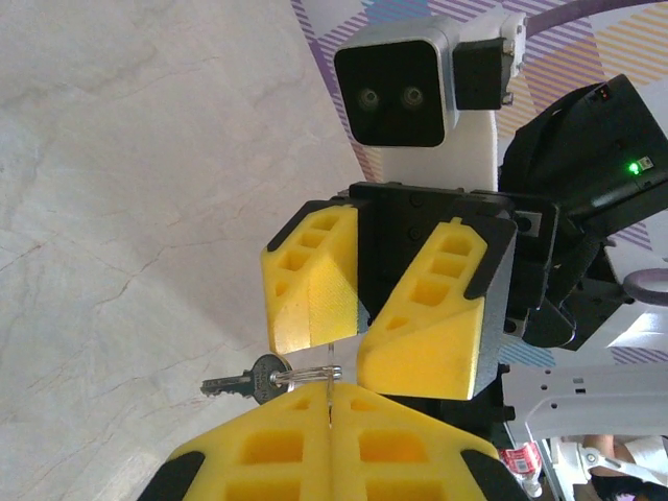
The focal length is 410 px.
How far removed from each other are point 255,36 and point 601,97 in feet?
1.316

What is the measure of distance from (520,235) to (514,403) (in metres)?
0.288

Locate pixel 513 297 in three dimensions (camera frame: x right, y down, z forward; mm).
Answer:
(75, 19, 166)

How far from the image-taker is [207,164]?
0.355 m

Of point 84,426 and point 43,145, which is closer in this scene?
point 84,426

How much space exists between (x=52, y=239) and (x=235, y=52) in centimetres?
29.4

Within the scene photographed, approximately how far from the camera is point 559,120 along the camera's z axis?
0.206 m

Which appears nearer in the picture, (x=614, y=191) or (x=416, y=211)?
(x=416, y=211)

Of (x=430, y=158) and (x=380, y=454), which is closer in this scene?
(x=380, y=454)

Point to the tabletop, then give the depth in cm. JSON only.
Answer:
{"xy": [126, 208], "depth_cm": 27.8}

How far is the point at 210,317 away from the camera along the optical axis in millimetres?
314

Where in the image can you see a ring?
(311,373)

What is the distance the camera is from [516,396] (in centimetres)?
39.1

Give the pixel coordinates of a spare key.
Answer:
(245, 384)

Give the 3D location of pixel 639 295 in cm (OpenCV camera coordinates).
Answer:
(19.0, 2.7, 24.8)

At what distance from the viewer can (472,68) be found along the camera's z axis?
139 millimetres

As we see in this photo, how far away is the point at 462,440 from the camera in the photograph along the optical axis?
65 mm

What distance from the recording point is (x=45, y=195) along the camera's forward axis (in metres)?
0.236

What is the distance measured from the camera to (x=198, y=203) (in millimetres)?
335

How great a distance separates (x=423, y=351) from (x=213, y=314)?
9.35 inches
